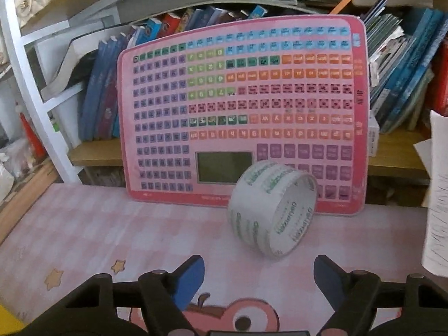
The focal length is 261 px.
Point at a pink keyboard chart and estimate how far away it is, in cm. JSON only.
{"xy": [241, 106], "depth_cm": 26.5}
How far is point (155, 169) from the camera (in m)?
0.318
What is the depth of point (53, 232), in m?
0.316
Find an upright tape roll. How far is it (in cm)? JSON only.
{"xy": [272, 211], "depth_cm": 19.5}
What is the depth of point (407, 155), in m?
0.272
